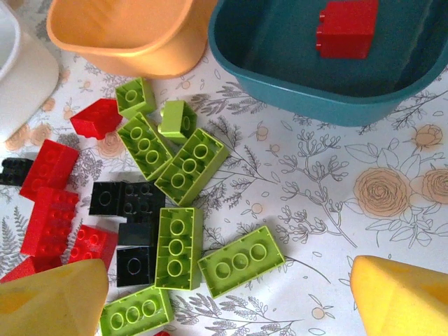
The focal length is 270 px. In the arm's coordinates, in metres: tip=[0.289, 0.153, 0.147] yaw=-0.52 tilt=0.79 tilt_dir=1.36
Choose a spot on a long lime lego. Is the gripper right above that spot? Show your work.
Long lime lego: pixel (240, 261)
Going straight down, the gripper lands at: (276, 261)
Error right in the image ≈ -0.028 m
Error up in the image ≈ 0.000 m
Image right, in the arm's axes = (cos(yaw), sin(yaw)) = (cos(-0.52), sin(-0.52)) = (0.868, -0.497)
Image up, in the arm's axes = (-sin(yaw), cos(yaw)) = (0.497, 0.868)
Move = error right × image right + error up × image up = -0.028 × (0.868, -0.497) + 0.000 × (0.497, 0.868) = (-0.024, 0.014) m
Goal = tip + move = (0.289, 0.153) + (-0.024, 0.014) = (0.265, 0.167) m
Length of the move = √((-0.024)² + 0.014²) = 0.028 m
Lined up (within 0.02 m)? 0.028 ≥ 0.02, so no
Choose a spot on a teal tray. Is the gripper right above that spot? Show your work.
Teal tray: pixel (280, 49)
Going straight down, the gripper lands at: (276, 261)
Error right in the image ≈ 0.017 m
Error up in the image ≈ 0.192 m
Image right, in the arm's axes = (cos(yaw), sin(yaw)) = (cos(-0.52), sin(-0.52)) = (0.868, -0.497)
Image up, in the arm's axes = (-sin(yaw), cos(yaw)) = (0.497, 0.868)
Move = error right × image right + error up × image up = 0.017 × (0.868, -0.497) + 0.192 × (0.497, 0.868) = (0.110, 0.158) m
Goal = tip + move = (0.289, 0.153) + (0.110, 0.158) = (0.399, 0.311) m
Length of the move = √(0.110² + 0.158²) = 0.193 m
Lined up (within 0.02 m)? 0.193 ≥ 0.02, so no
